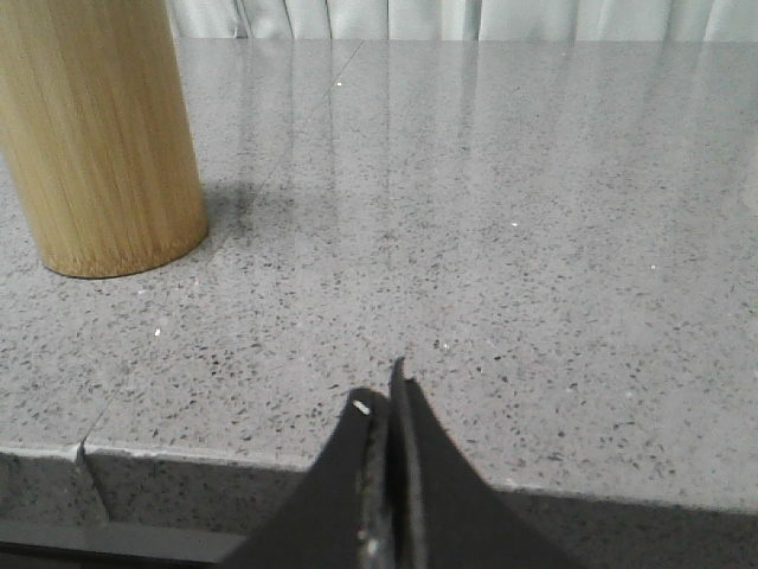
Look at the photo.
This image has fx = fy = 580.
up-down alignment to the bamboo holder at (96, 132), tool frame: 40 millimeters up
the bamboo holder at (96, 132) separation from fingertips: 190 millimeters
